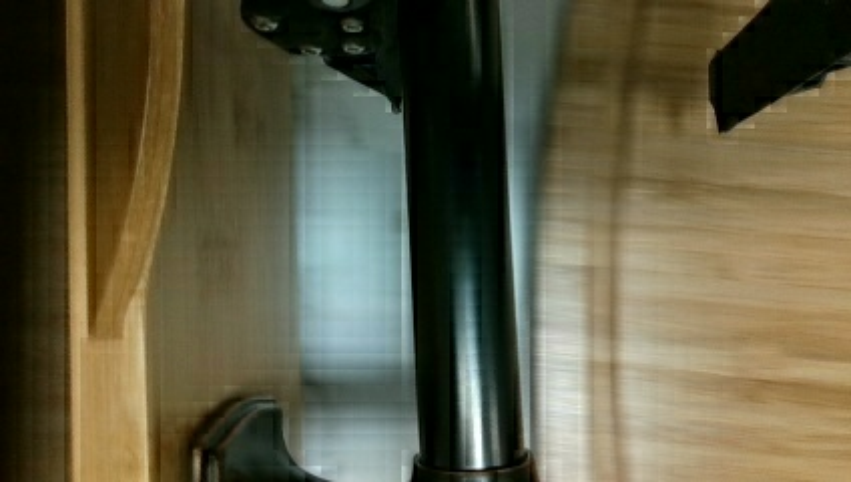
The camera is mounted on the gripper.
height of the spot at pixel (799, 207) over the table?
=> Approximately 0.0 inches
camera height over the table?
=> Approximately 7.7 inches
